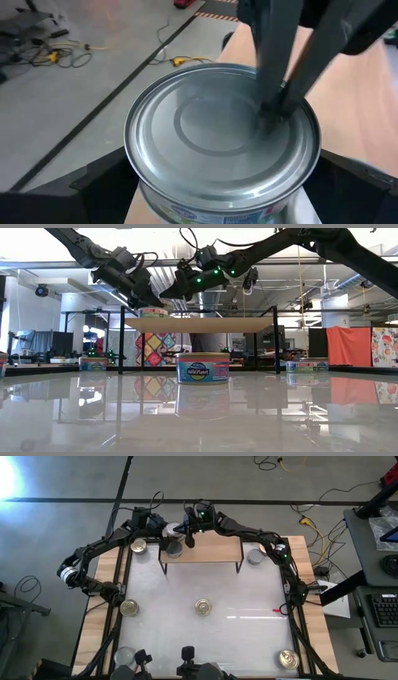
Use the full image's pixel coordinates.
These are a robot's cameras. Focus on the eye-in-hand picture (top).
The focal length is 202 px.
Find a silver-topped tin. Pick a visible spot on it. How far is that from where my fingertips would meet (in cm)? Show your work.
Where the fingertips would meet: at (219, 149), depth ≈ 11.0 cm
Silver-topped tin: at (221, 140), depth ≈ 8.6 cm
Forward = object depth − fingertip depth = 8.6 − 11.0 = -2.4 cm
Right of the fingertips ≈ -0.2 cm
Down from the fingertips ≈ -0.8 cm
Total distance = √(forward² + right² + down²) = √((-2.4)² + (-0.2)² + (-0.8)²) = 2.5 cm
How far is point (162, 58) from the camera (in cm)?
199.8
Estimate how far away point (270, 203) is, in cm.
6.9
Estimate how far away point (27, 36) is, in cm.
233.8
